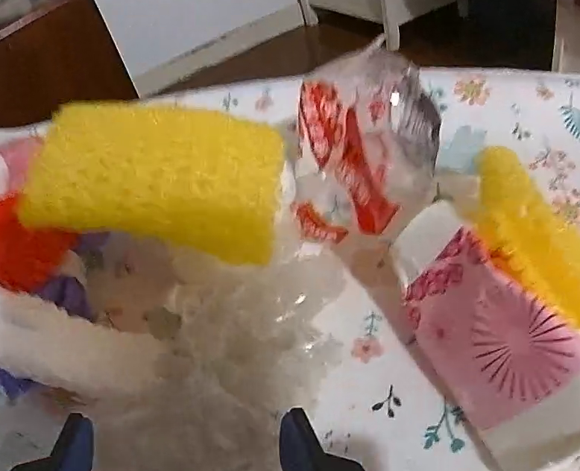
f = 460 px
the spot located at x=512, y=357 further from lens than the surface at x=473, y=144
no
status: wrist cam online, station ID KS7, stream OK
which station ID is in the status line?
The station ID is KS7.
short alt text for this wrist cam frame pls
Yellow foam and plastic wrappers on a floral tablecloth
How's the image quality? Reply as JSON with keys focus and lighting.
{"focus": "soft, somewhat blurry", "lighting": "indoor, adequate"}
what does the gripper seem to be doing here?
picking up or sorting packaging on a table
